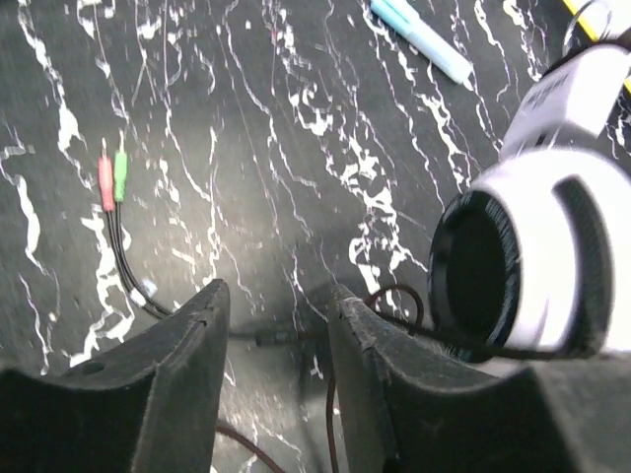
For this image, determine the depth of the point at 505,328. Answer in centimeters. About 14cm.
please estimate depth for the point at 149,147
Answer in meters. I'd say 0.30m.
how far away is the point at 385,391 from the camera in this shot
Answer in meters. It's about 0.07m away.
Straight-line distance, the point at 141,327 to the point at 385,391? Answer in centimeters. Best guess: 24cm.
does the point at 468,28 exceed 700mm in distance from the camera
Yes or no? No.
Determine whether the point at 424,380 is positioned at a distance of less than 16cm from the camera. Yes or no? Yes.
